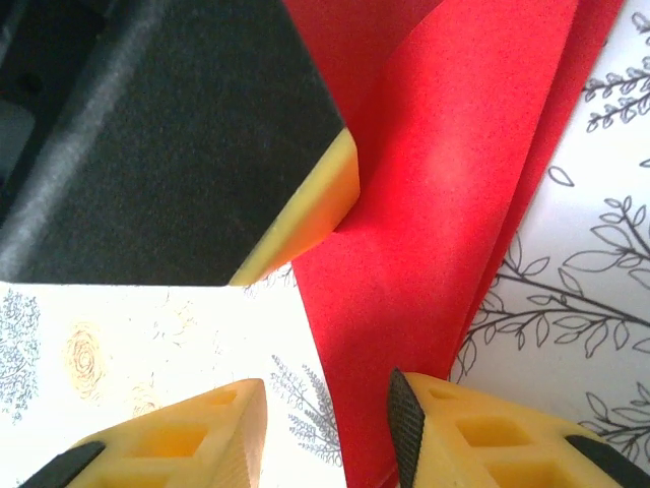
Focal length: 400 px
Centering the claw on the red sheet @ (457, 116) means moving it 28 millimeters to the right and 60 millimeters up.
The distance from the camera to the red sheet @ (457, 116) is 90 millimeters.
